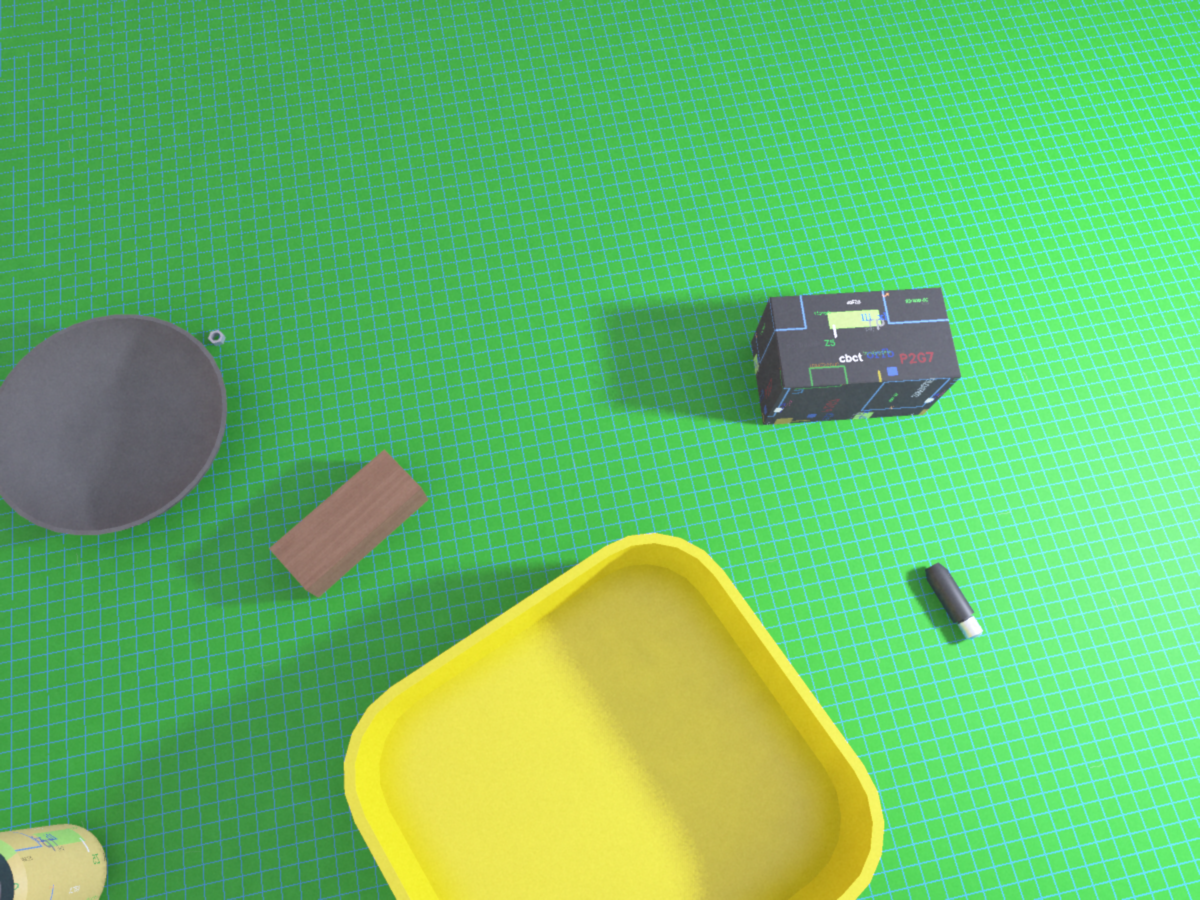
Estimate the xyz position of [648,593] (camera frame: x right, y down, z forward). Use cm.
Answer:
(3.3, 9.7, 59.7)

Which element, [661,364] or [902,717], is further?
[661,364]

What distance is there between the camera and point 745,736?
1.865ft

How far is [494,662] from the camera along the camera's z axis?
0.580 m

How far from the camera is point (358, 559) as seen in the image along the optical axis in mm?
599

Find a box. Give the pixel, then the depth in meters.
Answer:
[853,355], 0.584 meters

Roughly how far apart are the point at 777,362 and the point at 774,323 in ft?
0.087

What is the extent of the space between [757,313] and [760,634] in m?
0.259

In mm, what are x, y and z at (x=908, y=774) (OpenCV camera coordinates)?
(197, 208, 566)

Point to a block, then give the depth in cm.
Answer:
(349,524), 58.2 cm

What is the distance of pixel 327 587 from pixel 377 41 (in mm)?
464

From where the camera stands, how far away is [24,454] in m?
0.604

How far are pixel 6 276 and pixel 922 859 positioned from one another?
0.764 m

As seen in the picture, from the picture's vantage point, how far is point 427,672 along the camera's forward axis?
516 millimetres

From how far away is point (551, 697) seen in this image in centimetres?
57.4

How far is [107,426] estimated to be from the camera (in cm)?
62.7

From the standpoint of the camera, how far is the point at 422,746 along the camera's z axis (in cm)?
56.2

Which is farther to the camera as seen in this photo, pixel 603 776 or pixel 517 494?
pixel 517 494

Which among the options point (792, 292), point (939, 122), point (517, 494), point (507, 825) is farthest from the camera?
point (939, 122)
